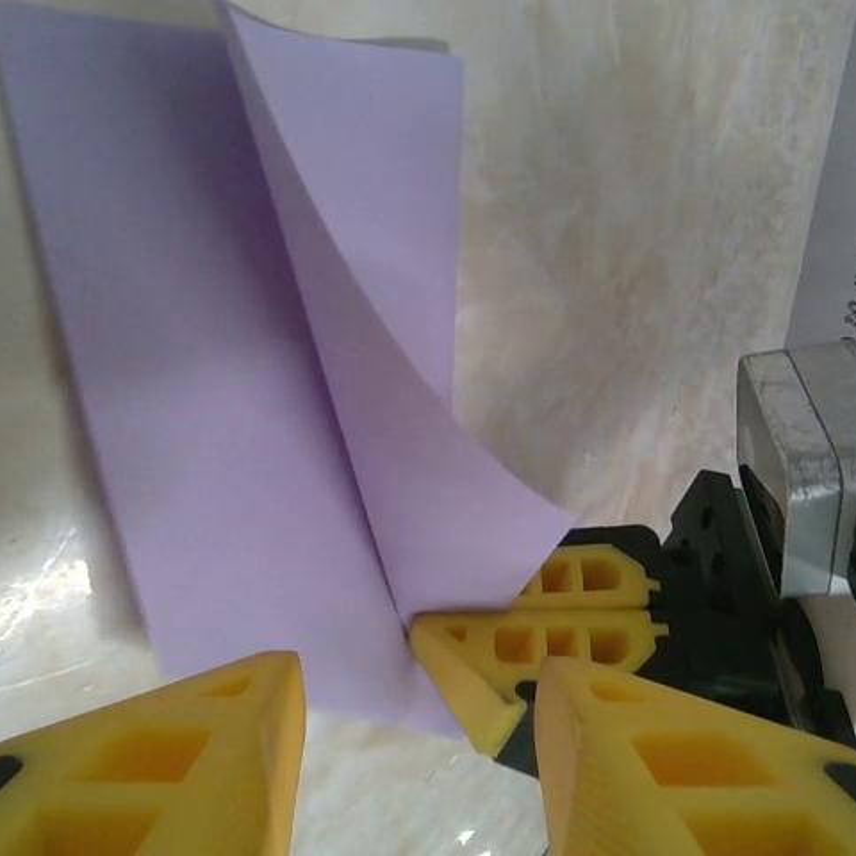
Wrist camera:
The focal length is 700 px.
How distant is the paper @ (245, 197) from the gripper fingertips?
8.5 centimeters.
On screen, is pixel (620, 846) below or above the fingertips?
Below.
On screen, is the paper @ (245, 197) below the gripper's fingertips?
No.
